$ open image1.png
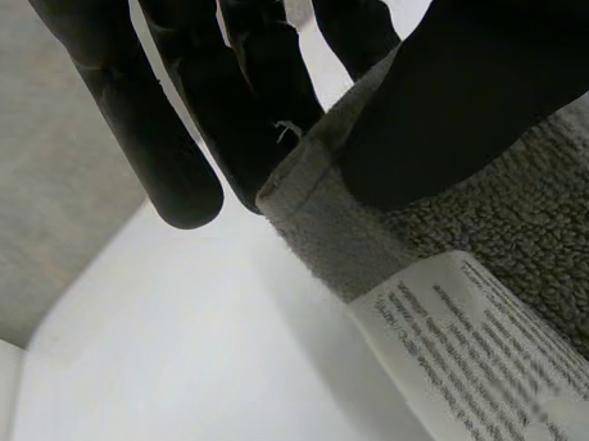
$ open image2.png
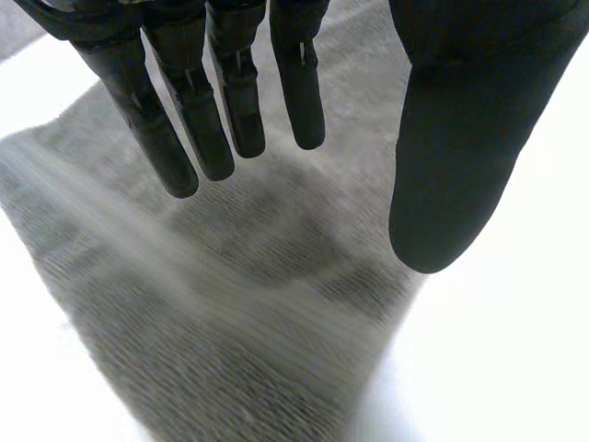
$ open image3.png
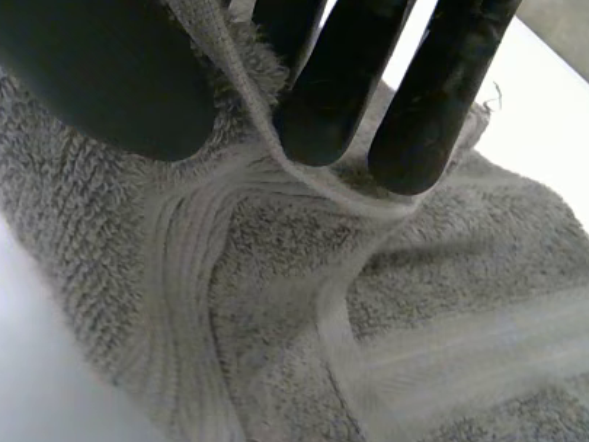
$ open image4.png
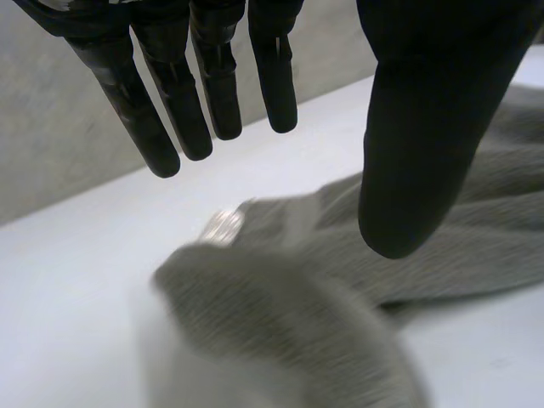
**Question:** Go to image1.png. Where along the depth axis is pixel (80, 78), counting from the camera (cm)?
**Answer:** 50.0

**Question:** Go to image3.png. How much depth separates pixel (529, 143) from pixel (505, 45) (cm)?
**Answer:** 13.1

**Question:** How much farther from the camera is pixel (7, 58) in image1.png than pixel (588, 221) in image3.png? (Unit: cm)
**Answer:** 7.9

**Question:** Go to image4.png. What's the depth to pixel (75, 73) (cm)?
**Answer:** 53.8

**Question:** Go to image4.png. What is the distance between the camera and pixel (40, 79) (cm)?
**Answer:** 51.9

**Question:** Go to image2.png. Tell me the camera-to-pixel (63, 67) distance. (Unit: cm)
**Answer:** 47.6

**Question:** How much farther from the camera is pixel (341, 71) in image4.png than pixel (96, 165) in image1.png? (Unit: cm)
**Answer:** 24.7

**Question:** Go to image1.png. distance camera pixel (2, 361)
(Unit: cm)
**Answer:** 52.0

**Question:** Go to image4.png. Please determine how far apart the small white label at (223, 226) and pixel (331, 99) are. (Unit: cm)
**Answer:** 48.1

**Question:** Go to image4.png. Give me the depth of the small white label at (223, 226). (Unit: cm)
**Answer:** 35.9

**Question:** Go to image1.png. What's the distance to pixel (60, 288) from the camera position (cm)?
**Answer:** 56.8

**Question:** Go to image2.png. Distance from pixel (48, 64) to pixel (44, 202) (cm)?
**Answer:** 34.9

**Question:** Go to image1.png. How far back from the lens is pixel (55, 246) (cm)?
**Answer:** 55.0

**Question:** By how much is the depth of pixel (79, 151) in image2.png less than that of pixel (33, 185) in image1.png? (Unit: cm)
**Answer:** 21.9

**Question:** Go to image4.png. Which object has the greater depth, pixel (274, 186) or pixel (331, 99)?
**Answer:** pixel (331, 99)

